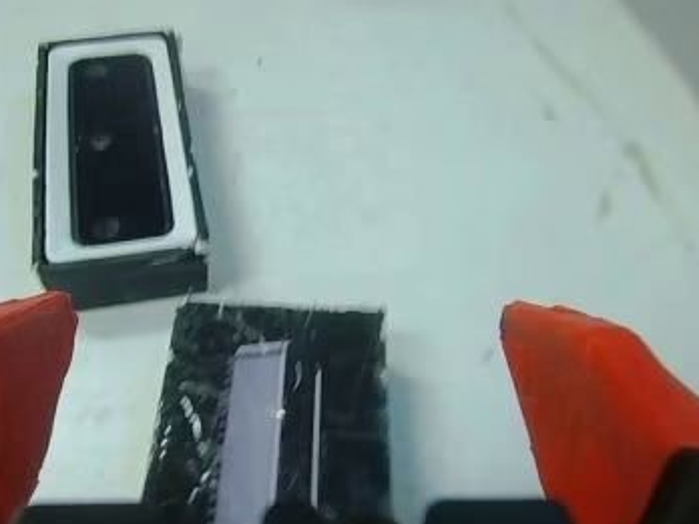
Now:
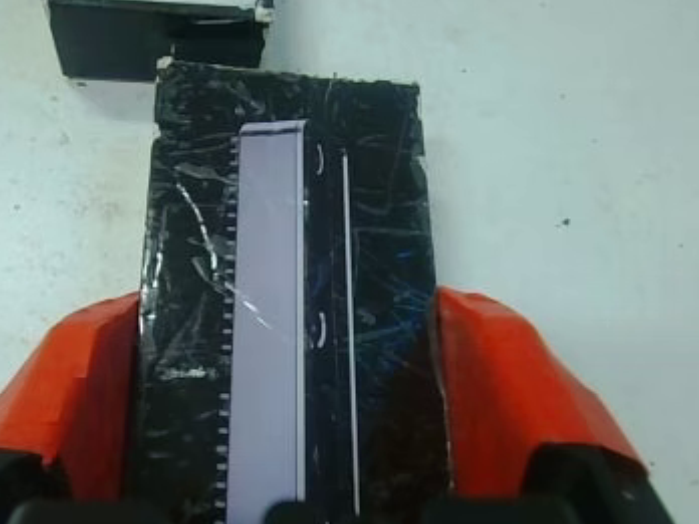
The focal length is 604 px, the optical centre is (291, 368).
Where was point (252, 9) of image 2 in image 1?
[192, 246]
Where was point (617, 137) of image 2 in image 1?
[525, 274]
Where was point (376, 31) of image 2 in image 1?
[306, 227]
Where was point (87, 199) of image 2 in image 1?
[83, 409]
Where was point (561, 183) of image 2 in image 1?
[480, 322]
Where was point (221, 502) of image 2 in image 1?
out of view
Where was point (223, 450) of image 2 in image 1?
out of view
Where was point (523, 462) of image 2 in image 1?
on the gripper
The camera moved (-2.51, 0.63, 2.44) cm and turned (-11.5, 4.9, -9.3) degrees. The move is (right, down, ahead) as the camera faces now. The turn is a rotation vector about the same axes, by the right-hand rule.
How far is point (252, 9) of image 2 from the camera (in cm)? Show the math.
In image 1: (192, 246)
Lens distortion: small
With the camera's turn undone = (192, 246) rotated by (11.5, -4.9, 9.3) degrees = (163, 89)
Disparity in x = 163 - 252 = -89 px
Pixels from centre = 163 - 291 = -128 px
Depth = (focal length * move right - pixels from centre * move ahead) / disparity = (604 * (-2.51) - (-128) * 2.44) / (-89) = (-1516.04 - (-312.32)) / (-89) = -1203.72 / (-89) = 13.5 cm
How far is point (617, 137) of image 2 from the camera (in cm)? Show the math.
In image 1: (525, 274)
Lens distortion: small
With the camera's turn undone = (525, 274) rotated by (11.5, -4.9, 9.3) degrees = (499, 186)
Disparity in x = 499 - 617 = -118 px
Pixels from centre = 499 - 291 = 208 px
Depth = (focal length * move right - pixels from centre * move ahead) / disparity = (604 * (-2.51) - 208 * 2.44) / (-118) = (-1516.04 - 507.52) / (-118) = -2023.56 / (-118) = 17.1 cm
